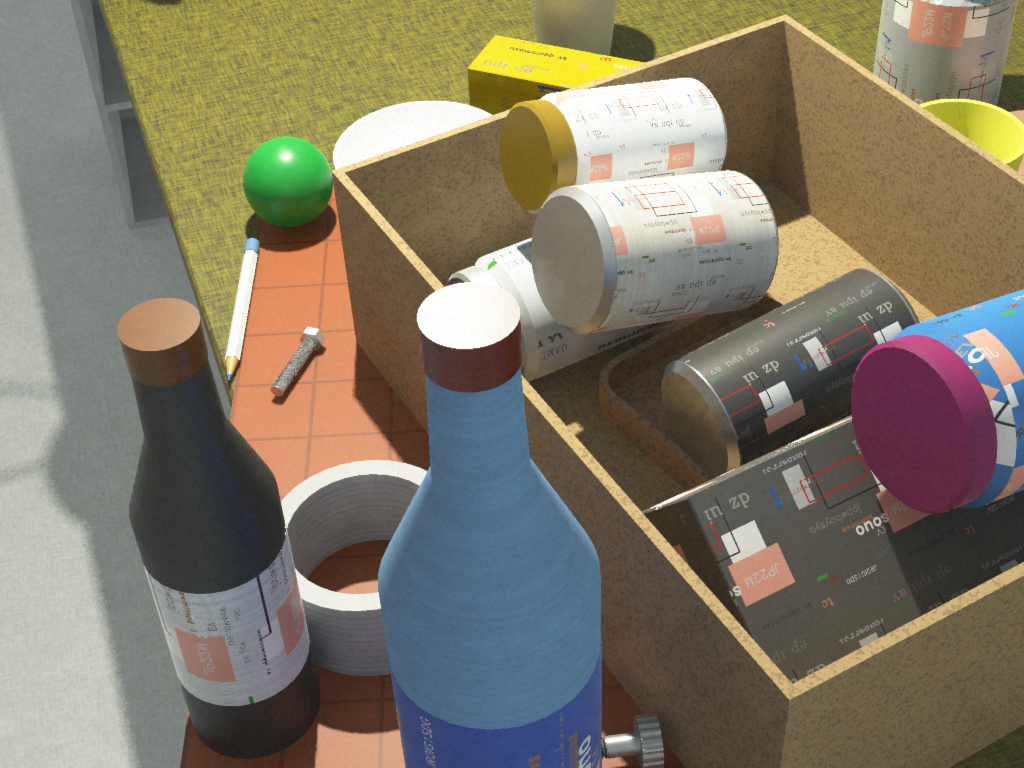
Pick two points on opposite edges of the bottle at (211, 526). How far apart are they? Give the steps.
Real span ≈ 5.8 cm
Endpoints: (139, 548), (281, 506)
Apparent span = √((281 − 139)² + (548 − 506)²) = 148 px
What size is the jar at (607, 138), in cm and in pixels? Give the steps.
Real span ≈ 12.1 cm
Endpoints: (501, 163), (721, 112)
Apparent span = √((721 − 501)² + (163 − 112)²) = 226 px
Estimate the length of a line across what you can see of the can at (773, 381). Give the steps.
Real span ≈ 13.4 cm
Endpoints: (674, 431), (914, 311)
Apparent span = √((914 − 674)² + (431 − 311)²) = 268 px
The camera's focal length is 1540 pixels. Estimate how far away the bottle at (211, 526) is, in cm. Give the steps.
Distance = focal length × real span / apparent span = 1540 × 5.8 / 148 = 60.4 cm
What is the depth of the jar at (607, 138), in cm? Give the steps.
Distance = focal length × real span / apparent span = 1540 × 12.1 / 226 = 82.5 cm
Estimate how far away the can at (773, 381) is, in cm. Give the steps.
Distance = focal length × real span / apparent span = 1540 × 13.4 / 268 = 77.0 cm
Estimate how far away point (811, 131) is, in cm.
93.8
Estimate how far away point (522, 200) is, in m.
0.814
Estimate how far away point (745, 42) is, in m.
0.916
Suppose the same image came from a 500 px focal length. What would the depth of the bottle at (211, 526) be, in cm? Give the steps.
Distance = focal length × real span / apparent span = 500 × 5.8 / 148 = 19.6 cm
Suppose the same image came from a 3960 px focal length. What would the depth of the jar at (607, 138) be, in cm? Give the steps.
Distance = focal length × real span / apparent span = 3960 × 12.1 / 226 = 212.0 cm
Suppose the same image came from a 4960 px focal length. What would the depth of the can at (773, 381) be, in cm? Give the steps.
Distance = focal length × real span / apparent span = 4960 × 13.4 / 268 = 248.0 cm
